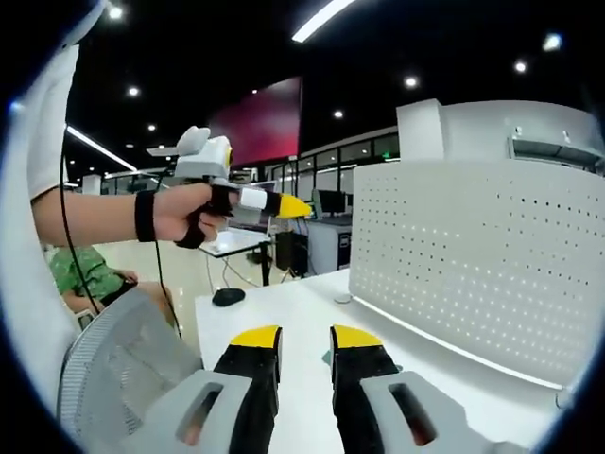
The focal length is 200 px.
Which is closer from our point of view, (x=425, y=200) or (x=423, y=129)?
(x=425, y=200)

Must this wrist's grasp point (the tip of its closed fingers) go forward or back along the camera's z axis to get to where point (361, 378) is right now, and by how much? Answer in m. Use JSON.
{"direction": "back", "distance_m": 0.070}

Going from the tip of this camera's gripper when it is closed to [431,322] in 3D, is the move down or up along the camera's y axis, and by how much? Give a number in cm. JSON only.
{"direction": "down", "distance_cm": 13.2}

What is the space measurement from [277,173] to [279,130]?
622.5 cm

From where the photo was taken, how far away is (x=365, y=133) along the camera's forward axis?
3858 millimetres

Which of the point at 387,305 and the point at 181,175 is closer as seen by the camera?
the point at 181,175

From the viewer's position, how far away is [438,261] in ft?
1.068

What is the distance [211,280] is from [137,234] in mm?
2536

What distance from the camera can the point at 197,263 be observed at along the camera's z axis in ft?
9.803

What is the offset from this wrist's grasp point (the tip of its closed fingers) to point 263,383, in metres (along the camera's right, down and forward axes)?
(-0.025, -0.007, -0.078)

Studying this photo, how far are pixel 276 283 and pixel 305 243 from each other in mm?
697

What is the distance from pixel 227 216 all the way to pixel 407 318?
425 millimetres

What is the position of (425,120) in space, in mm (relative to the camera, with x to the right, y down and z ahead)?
(1632, -1538, 2033)

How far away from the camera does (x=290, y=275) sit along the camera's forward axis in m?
2.767

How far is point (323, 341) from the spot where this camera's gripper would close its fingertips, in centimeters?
29.2

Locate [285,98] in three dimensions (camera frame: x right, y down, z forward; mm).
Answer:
(-73, -502, 619)

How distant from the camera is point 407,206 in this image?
1.250 ft

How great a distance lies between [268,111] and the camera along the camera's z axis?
66.3 cm

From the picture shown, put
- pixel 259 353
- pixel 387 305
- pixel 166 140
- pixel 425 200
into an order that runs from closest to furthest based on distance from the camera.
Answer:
pixel 259 353 → pixel 425 200 → pixel 387 305 → pixel 166 140

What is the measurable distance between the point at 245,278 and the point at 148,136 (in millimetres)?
4316

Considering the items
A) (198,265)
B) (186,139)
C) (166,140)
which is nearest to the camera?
(186,139)

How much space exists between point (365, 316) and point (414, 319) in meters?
0.128

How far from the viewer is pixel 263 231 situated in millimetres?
826

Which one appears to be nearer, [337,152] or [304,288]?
[304,288]

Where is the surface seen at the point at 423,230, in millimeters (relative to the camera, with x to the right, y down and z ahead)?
(238, -7, 352)

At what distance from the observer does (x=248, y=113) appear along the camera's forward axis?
718mm

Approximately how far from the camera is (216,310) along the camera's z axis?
46.2 cm
